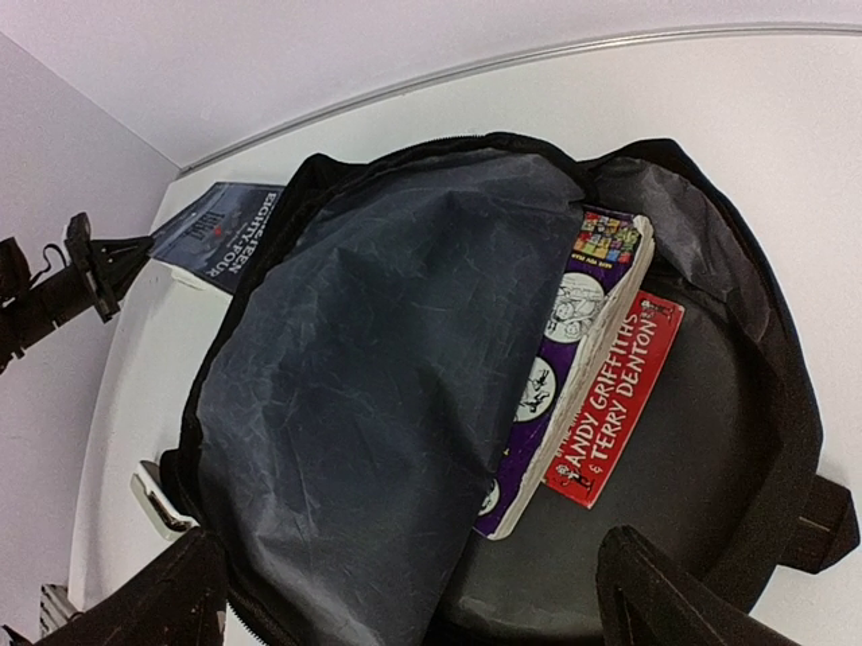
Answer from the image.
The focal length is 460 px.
On the horizontal axis of the image, the gripper is positioned relative to the purple book at (559, 364) on the left.
In the image, the sideways direction toward the red book at (622, 397) for the gripper is right.
